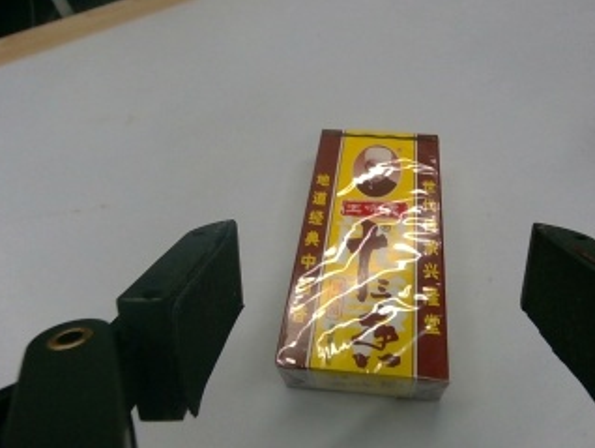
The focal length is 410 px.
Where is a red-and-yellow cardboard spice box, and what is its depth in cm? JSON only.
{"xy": [363, 338], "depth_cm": 14.0}
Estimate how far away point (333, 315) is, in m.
0.145
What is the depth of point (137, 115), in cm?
25.2
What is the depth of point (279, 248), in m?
0.191
